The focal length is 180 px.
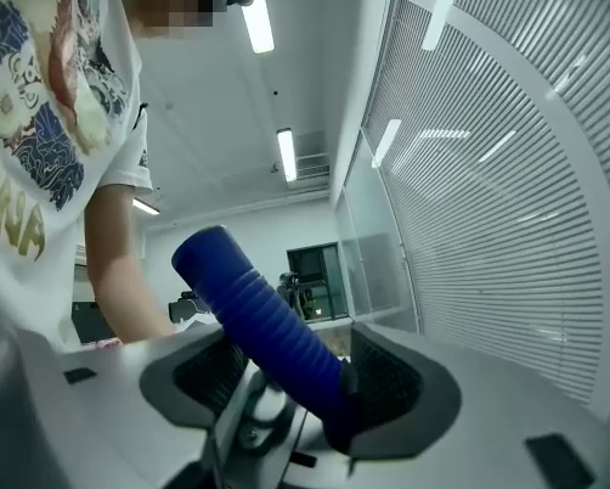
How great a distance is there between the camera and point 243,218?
4.400m

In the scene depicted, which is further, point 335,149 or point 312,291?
point 312,291

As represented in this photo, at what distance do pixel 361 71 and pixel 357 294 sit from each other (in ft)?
10.637

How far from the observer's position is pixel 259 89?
2.138m

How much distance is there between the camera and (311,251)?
4531 millimetres

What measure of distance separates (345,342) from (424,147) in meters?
2.918

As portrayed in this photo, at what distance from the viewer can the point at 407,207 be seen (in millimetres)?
1261

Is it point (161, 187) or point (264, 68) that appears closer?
point (264, 68)

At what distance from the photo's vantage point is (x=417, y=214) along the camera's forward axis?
1.162 meters

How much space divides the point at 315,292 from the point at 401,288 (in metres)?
3.035

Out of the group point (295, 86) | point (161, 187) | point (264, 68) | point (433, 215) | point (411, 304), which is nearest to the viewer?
point (433, 215)

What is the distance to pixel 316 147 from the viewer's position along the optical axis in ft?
12.109

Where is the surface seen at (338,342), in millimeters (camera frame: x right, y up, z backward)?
(574, -1651, -2907)

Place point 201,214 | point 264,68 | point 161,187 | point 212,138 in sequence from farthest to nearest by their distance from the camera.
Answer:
point 201,214 → point 161,187 → point 212,138 → point 264,68

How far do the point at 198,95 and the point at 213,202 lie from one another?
2758 millimetres

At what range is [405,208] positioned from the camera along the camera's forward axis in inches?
51.42

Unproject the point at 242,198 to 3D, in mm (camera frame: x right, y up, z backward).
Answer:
(-1564, 1138, -4331)

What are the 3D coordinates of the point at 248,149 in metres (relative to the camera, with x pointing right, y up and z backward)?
(-1.109, 1.893, -3.249)

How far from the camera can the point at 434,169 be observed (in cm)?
87.4

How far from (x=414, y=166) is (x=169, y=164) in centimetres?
408.7

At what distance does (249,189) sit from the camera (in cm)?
435.5

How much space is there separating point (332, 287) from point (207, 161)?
4.032 m
